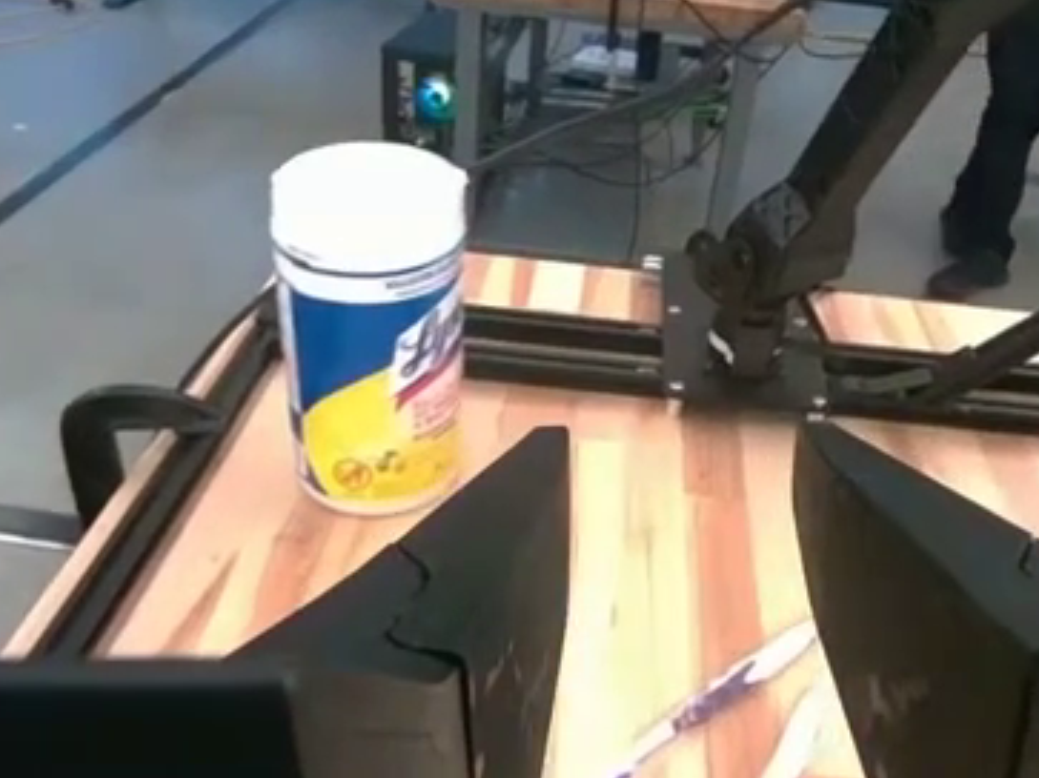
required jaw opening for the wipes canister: 9.9 cm
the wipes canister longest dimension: 22.6 cm
